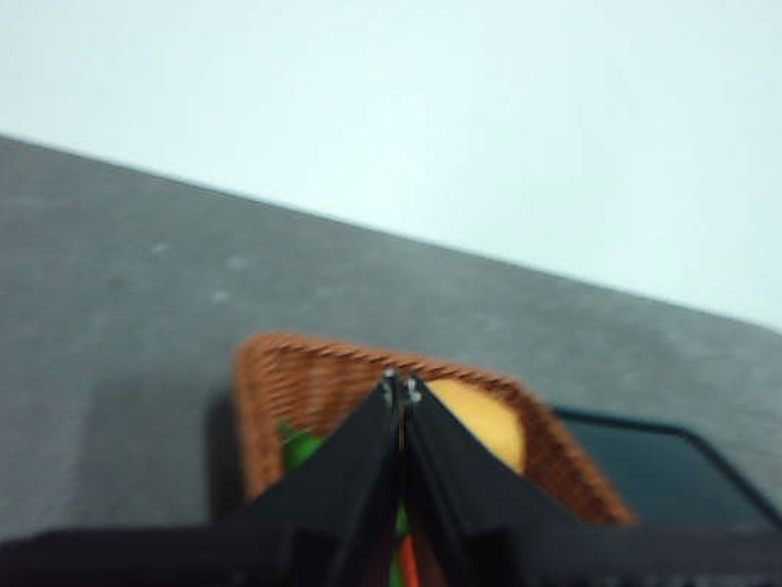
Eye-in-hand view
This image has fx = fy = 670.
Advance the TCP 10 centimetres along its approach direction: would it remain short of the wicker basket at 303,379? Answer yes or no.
yes
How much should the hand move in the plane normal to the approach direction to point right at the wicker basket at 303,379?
left 5.6 centimetres, then down 12.7 centimetres
